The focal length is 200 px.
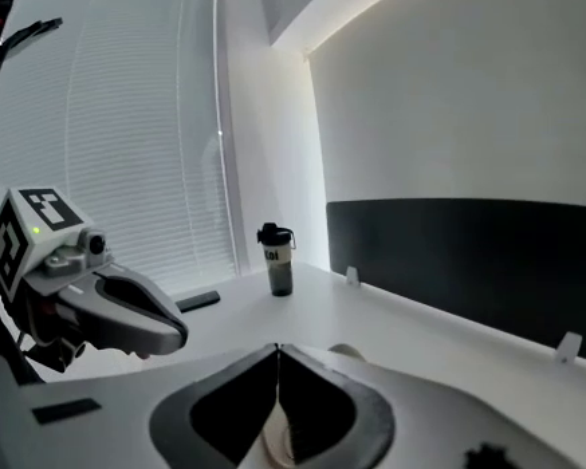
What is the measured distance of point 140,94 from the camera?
548mm

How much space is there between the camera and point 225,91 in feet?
2.26

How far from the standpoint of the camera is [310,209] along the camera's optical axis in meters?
0.93

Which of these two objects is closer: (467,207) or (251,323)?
(467,207)

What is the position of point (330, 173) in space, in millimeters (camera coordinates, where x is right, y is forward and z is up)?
(164, 856, 265)

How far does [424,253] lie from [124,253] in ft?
2.99

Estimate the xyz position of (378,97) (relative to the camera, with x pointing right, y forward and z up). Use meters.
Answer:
(0.296, 0.593, 0.469)

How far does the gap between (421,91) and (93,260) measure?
798 millimetres

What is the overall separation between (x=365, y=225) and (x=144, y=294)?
1.663 feet

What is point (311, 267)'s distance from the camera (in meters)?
0.79

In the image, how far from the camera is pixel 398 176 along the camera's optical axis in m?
0.61

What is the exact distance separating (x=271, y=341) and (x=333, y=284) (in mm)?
294

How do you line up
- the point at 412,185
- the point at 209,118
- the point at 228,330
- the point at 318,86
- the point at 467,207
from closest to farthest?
the point at 467,207 → the point at 228,330 → the point at 412,185 → the point at 209,118 → the point at 318,86

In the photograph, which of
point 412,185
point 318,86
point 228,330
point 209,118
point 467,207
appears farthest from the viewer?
point 318,86

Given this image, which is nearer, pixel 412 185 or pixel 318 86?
pixel 412 185

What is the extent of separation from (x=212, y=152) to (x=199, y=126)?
11.4cm

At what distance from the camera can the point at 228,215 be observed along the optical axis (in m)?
0.77

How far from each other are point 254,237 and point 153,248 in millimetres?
391

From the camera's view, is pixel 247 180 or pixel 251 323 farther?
pixel 247 180

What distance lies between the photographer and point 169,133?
628mm

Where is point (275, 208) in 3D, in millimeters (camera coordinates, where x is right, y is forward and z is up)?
(-73, 847, 111)

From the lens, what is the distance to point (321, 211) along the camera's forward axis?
95.7cm

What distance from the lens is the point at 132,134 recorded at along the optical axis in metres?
0.56
